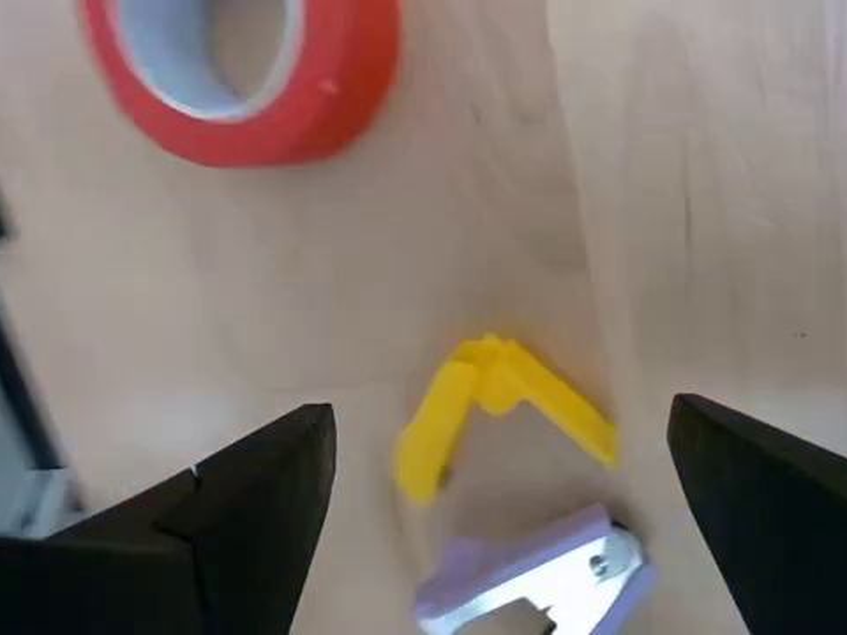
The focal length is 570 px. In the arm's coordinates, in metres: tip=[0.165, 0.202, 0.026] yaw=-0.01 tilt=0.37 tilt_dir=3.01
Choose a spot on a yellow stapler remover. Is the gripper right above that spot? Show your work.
Yellow stapler remover: pixel (496, 410)
Spot straight below the gripper: (520, 390)
Error right in the image ≈ -0.005 m
Error up in the image ≈ -0.005 m
Image right, in the arm's axes = (cos(yaw), sin(yaw)) = (cos(-0.01), sin(-0.01)) = (1.000, -0.010)
Image up, in the arm's axes = (-sin(yaw), cos(yaw)) = (0.010, 1.000)
Move = error right · image right + error up · image up = -0.005 · (1.000, -0.010) + (-0.005) · (0.010, 1.000) = (-0.005, -0.005) m
Target = tip + move = (0.165, 0.202) + (-0.005, -0.005) = (0.160, 0.197) m
Length of the move = √((-0.005)² + (-0.005)²) = 0.007 m
Lined up (within 0.02 m)? 0.007 < 0.02, so yes
